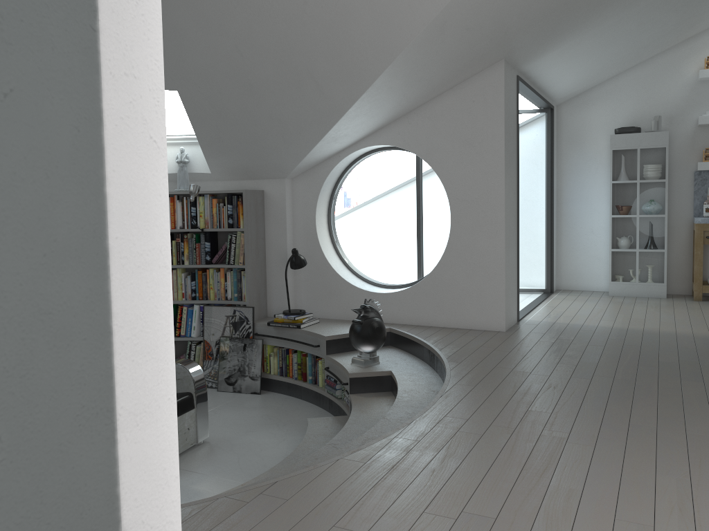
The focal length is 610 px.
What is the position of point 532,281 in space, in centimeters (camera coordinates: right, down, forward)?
(847, 162, 2917)

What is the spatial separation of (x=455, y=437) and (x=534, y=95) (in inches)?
188

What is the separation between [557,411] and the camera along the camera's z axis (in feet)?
11.2

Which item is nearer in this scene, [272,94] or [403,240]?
[272,94]

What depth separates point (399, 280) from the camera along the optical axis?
26.3 metres

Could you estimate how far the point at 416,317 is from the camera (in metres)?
5.98

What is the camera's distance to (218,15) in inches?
178

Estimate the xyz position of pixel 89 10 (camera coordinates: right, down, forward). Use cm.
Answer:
(-47, -42, 108)

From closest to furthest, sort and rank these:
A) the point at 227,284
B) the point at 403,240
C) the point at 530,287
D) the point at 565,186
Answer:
the point at 227,284
the point at 565,186
the point at 403,240
the point at 530,287

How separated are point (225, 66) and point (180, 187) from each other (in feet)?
6.01

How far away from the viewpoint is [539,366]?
14.4 feet

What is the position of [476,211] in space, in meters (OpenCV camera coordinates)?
(1.12, -0.33, 5.65)

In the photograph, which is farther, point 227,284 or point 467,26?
point 227,284

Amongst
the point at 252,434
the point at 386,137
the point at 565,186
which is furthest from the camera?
the point at 565,186

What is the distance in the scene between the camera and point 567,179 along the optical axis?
8.13m

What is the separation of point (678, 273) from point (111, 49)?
7.92 meters

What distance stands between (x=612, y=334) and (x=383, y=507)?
3708mm

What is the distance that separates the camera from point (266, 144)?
5.90 meters

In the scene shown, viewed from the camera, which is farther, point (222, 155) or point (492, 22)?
point (222, 155)

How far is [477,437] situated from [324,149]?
3573 mm

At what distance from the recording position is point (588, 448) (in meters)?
2.90

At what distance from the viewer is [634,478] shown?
8.48 feet

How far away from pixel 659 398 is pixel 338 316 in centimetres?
339
